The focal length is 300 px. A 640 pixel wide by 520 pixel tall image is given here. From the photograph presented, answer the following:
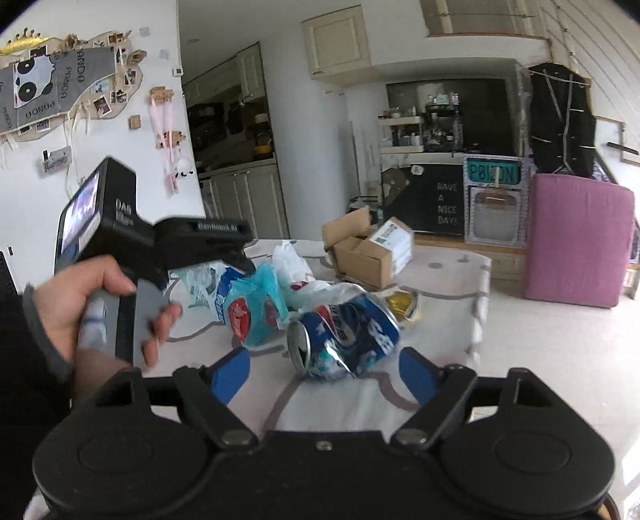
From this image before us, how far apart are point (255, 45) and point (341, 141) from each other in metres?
1.153

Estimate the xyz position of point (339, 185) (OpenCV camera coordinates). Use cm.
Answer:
(9.6, -73.1, 230.4)

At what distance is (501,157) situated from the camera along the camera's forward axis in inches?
57.52

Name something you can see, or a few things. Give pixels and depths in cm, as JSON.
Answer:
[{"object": "pink-and-white patterned cloth", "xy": [340, 404], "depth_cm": 23.6}, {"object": "crushed blue can", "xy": [344, 340], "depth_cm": 26.1}, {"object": "white plastic bag", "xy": [292, 260], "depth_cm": 39.3}, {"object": "open cardboard box", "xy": [364, 252], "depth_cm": 39.5}, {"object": "pink cushion block", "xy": [576, 240], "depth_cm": 121.6}]

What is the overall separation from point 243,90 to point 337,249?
243.3 cm

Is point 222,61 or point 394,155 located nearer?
point 394,155

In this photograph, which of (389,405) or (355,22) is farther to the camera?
(355,22)

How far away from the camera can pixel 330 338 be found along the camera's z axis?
25.4cm

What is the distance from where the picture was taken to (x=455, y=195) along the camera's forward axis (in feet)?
5.794

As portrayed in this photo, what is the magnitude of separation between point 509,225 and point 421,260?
4.970 ft

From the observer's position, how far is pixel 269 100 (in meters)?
2.038

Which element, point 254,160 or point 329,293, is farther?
point 254,160

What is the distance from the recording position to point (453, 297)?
35.7 centimetres

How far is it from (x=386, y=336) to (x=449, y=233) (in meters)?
1.840

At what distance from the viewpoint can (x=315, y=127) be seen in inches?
77.85

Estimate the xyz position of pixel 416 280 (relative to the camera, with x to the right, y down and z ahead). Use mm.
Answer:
(129, 5, 418)

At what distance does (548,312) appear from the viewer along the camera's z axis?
136.3cm

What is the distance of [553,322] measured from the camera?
1.278m
